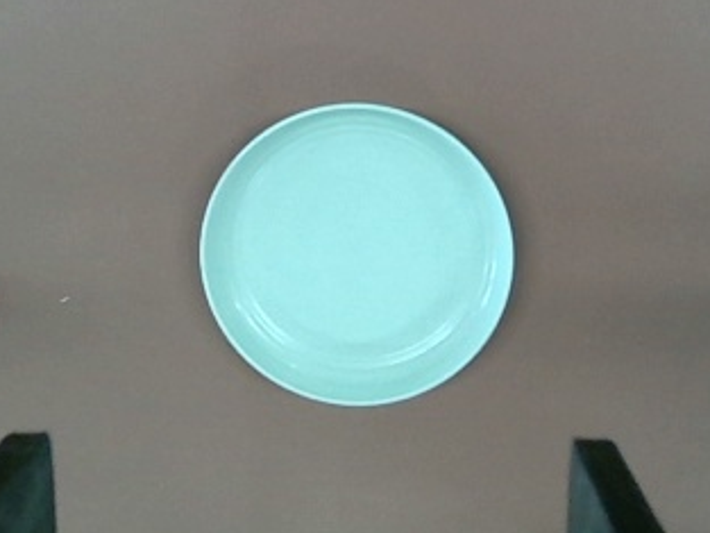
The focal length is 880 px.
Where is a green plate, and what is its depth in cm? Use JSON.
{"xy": [359, 250], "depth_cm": 57.4}
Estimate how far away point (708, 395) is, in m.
0.58
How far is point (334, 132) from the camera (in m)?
0.56
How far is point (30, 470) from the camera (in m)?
0.14
